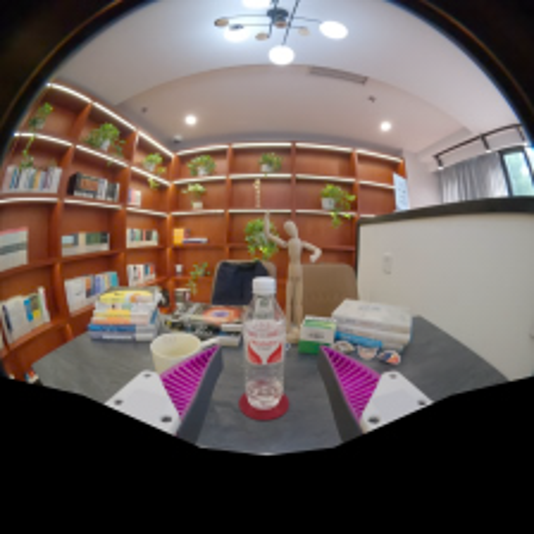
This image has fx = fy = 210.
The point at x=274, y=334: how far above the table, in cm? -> Relative to the table, the height of the point at x=274, y=334 is 15.5 centimetres.
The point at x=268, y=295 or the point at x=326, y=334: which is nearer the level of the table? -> The one that's lower is the point at x=326, y=334.
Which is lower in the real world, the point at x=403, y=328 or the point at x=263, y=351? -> The one that's lower is the point at x=403, y=328.
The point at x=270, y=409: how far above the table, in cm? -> The point at x=270, y=409 is 0.0 centimetres above the table.
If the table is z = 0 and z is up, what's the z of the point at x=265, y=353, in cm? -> Relative to the table, the height of the point at x=265, y=353 is 12.8 centimetres.
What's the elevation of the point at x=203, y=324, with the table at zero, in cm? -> Measured up from the table, the point at x=203, y=324 is at 4.1 centimetres.
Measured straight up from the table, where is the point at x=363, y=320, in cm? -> Measured up from the table, the point at x=363, y=320 is at 7.1 centimetres.
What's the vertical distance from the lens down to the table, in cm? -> The lens's height over the table is 28.5 centimetres.
